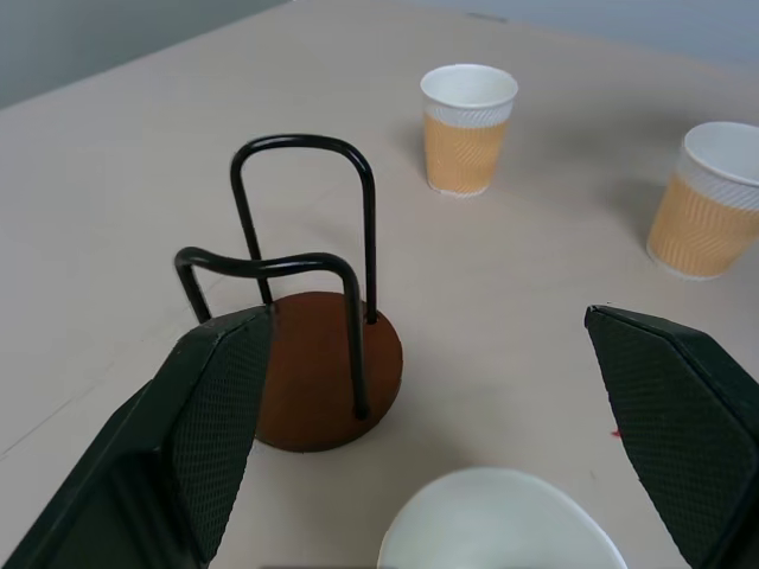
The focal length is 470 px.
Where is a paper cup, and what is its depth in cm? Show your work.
Pixel: (467, 95)
Endpoints: (469, 64), (469, 196)
Size in pixels = 196 - 64 = 132 px
Actual size ≈ 10.1 cm
Depth = focal length × actual size / size in pixels = 470 × 10.1 / 132 = 36.0 cm
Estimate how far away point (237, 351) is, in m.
0.08
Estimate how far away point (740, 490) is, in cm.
6.1
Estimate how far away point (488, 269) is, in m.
0.33
